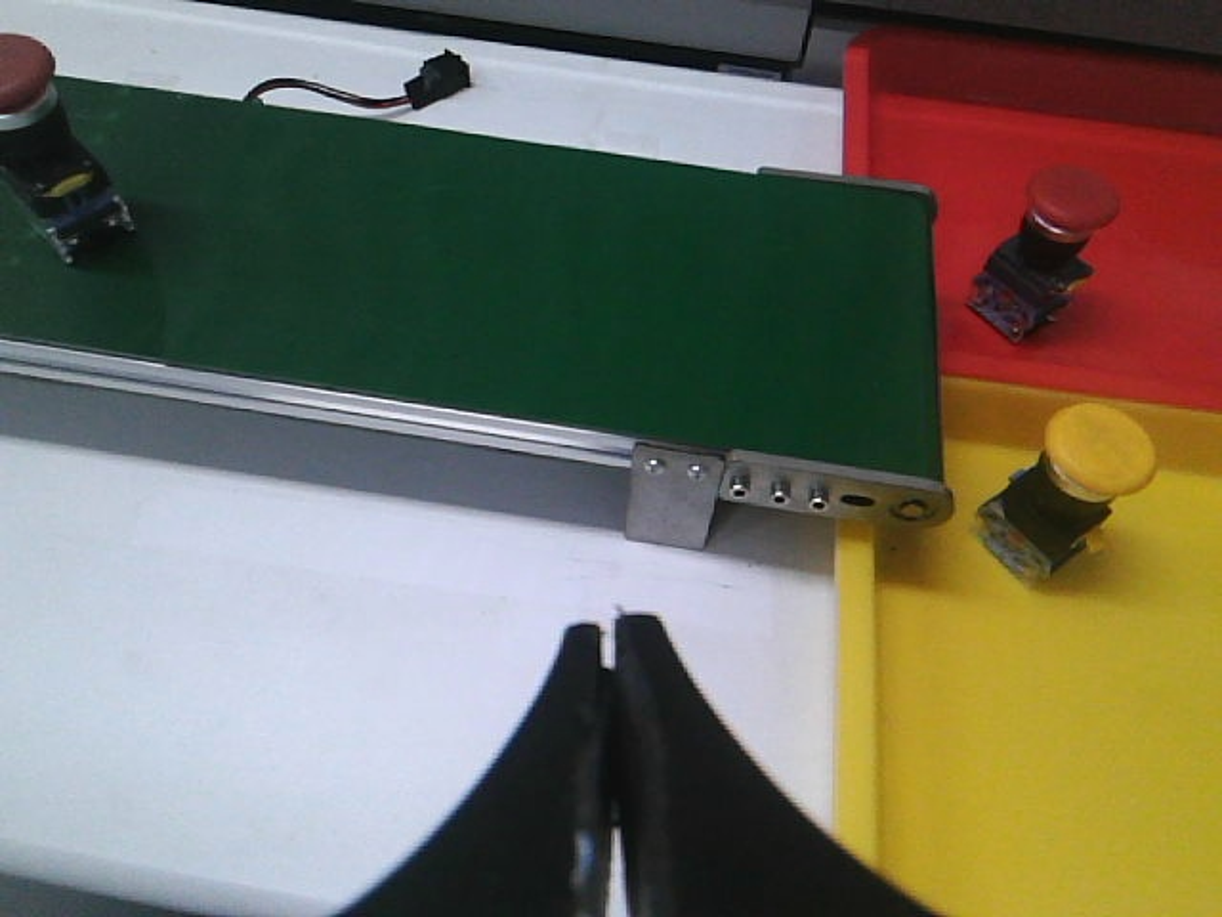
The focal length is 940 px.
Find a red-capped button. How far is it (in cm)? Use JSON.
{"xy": [1075, 201], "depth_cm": 39.8}
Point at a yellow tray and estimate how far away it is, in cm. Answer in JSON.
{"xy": [1028, 759], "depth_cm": 34.1}
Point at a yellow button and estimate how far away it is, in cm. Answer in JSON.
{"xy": [1096, 444], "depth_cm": 33.0}
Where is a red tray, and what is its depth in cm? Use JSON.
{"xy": [961, 115], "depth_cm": 55.2}
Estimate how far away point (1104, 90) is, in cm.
53.7
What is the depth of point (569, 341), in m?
0.358
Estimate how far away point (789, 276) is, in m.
0.380
